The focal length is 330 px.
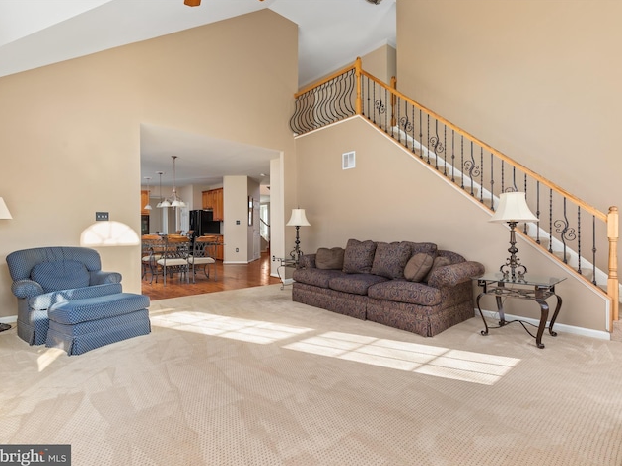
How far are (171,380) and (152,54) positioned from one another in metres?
4.75

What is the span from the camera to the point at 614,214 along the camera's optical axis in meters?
3.20

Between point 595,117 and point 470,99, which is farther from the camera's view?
point 470,99

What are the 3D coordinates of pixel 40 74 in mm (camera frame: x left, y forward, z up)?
(3304, 4065, 1941)

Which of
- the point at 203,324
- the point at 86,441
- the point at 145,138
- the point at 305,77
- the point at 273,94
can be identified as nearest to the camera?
the point at 86,441

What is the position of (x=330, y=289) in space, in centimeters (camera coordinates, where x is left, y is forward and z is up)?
(-26, 447, -75)

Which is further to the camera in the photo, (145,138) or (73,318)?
(145,138)

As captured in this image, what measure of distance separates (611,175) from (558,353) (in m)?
2.50

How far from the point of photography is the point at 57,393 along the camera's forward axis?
2.23 m

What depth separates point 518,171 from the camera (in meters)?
4.71

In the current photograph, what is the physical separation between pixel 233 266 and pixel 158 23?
6261mm

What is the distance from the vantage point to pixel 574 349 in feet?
9.87

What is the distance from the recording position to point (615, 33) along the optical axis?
3.94 m

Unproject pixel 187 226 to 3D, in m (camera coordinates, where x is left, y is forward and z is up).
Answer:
(4.52, 12.21, 0.25)

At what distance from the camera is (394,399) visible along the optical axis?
7.06 feet

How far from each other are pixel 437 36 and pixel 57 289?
261 inches

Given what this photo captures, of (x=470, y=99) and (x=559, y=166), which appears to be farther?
(x=470, y=99)

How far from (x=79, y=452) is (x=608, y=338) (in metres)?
4.30

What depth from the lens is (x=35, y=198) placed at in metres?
4.07

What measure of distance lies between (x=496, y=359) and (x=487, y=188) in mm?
2961

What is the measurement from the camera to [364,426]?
6.10ft

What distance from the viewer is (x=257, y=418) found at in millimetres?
1931

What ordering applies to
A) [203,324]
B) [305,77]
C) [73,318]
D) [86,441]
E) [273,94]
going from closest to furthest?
[86,441], [73,318], [203,324], [273,94], [305,77]
